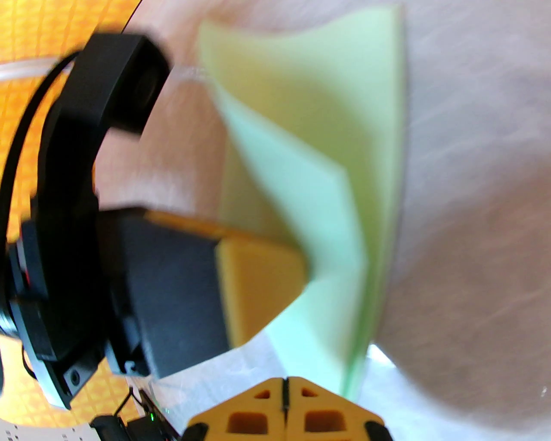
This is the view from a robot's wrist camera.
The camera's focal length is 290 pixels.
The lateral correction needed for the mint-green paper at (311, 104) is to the right.
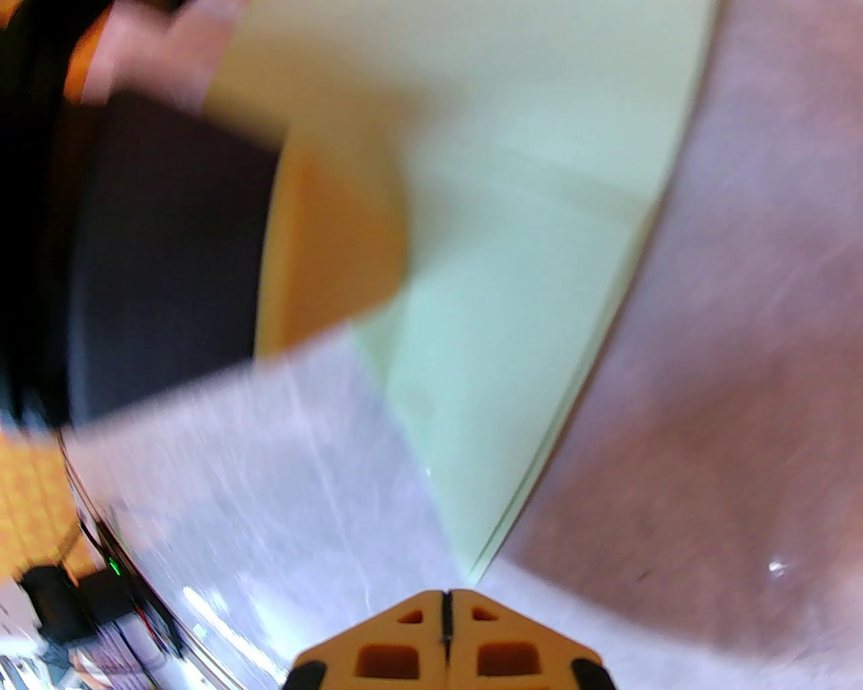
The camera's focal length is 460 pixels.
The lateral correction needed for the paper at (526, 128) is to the right.
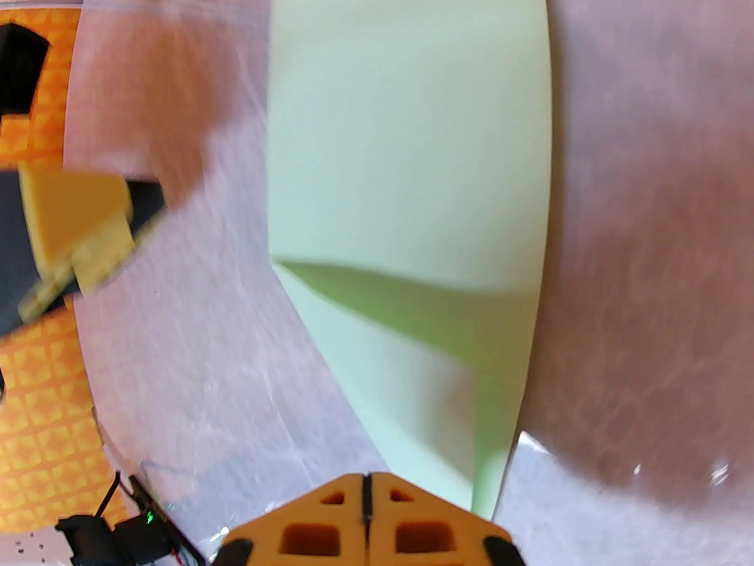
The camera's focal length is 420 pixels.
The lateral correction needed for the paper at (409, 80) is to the right.
